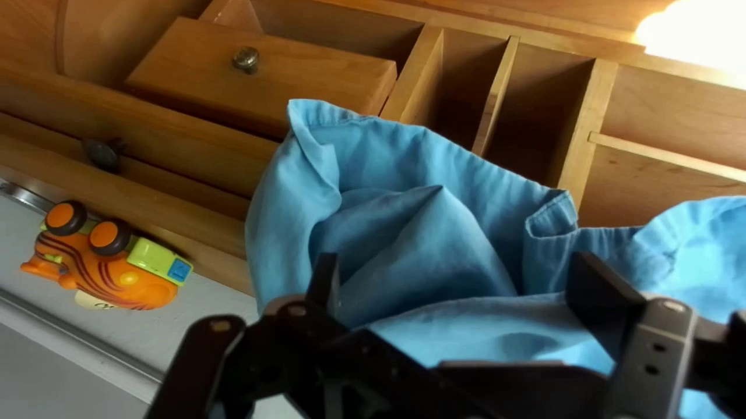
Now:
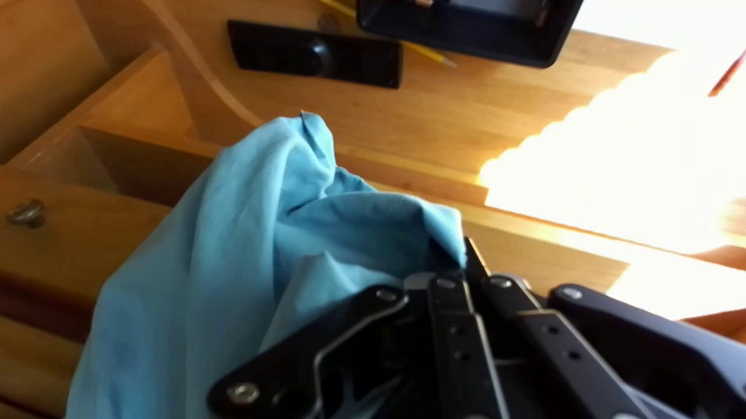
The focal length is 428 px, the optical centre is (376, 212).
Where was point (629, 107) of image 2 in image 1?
out of view
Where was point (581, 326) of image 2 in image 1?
on the gripper
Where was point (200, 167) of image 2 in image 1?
[363, 23]
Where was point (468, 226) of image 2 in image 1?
[648, 75]
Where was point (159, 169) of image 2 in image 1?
[319, 28]
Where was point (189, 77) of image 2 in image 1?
out of view
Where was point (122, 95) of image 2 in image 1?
out of view
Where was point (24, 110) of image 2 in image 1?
out of view
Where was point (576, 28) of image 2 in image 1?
out of view
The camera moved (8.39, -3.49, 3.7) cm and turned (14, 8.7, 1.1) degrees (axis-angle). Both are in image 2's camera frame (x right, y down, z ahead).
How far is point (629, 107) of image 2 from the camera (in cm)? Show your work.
Same point in image 1: out of view, so can't triangulate
Depth ~ 39.9 cm
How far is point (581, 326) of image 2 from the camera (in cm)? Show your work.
Same point in image 1: it moves with the camera, so can't triangulate
Depth ~ 11.3 cm
